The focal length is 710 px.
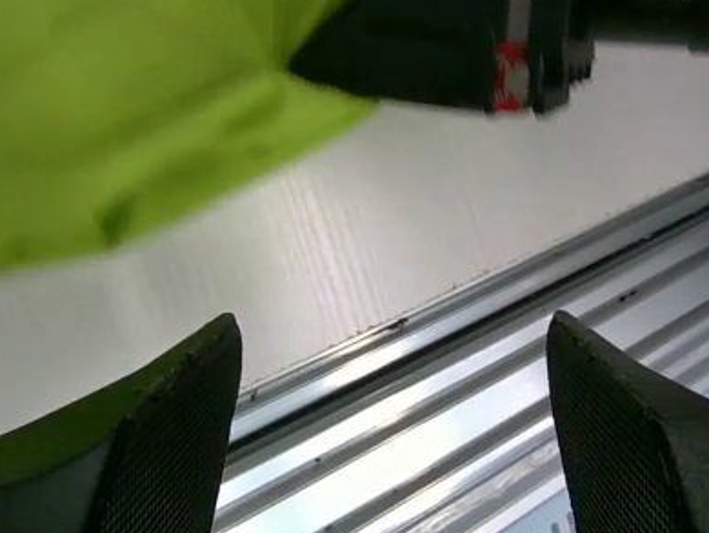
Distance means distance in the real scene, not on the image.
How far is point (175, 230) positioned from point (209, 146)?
3.9 centimetres

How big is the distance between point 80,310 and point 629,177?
301 mm

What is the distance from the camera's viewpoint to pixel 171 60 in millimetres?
279

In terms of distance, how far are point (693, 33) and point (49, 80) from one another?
0.214m

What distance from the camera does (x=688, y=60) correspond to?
0.427m

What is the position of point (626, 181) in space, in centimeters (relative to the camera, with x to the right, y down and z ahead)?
(15.9, -5.0, 40.6)

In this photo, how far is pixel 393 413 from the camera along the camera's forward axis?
1.154 feet

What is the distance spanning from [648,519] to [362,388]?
0.258 meters

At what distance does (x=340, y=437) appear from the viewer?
0.341 m

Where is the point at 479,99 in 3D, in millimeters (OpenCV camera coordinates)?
(39, -52, 219)

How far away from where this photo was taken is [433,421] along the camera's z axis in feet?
1.184

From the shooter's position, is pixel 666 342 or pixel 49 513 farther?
pixel 666 342

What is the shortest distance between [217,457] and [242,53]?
200 mm

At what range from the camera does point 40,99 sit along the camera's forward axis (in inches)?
10.16

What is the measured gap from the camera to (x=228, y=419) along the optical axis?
14.2 cm

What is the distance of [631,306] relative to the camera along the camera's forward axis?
415mm

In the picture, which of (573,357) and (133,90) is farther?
(133,90)

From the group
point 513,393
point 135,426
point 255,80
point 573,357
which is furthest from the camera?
point 513,393

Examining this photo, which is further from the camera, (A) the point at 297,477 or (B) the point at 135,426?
(A) the point at 297,477

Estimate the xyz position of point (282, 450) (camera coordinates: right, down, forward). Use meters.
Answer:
(-0.031, 0.082, 0.329)

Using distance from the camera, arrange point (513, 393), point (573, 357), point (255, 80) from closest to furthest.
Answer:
point (573, 357) < point (255, 80) < point (513, 393)

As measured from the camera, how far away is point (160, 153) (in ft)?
0.896

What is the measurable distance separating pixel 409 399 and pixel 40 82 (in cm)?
21.3
